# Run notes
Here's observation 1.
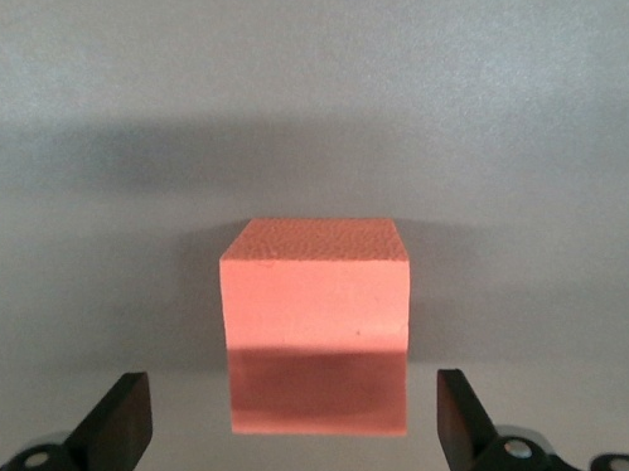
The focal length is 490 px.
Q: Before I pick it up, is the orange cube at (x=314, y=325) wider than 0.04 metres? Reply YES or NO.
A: YES
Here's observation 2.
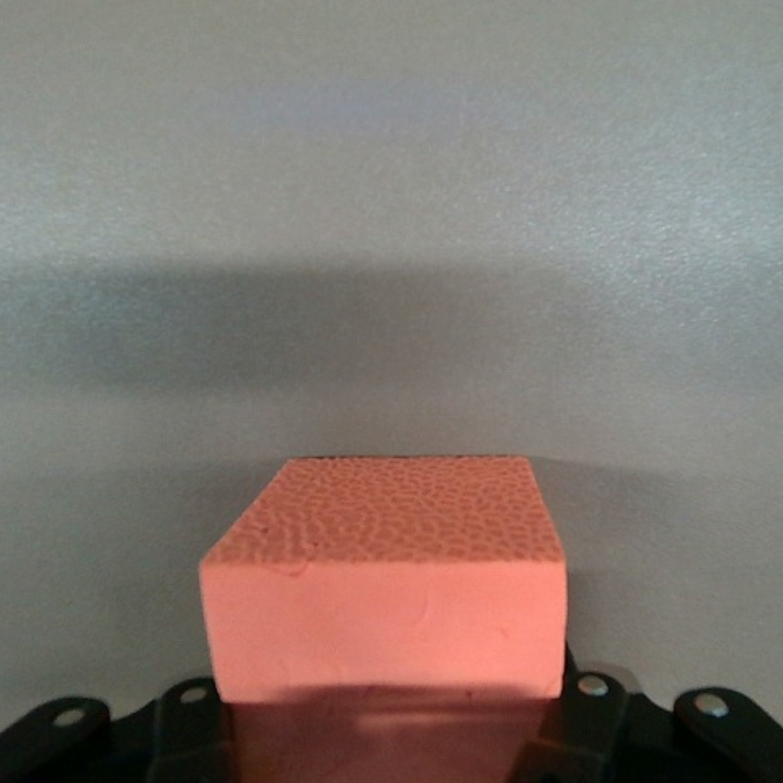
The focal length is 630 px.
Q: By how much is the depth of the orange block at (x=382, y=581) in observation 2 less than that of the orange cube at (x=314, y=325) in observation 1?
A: 0.052 metres
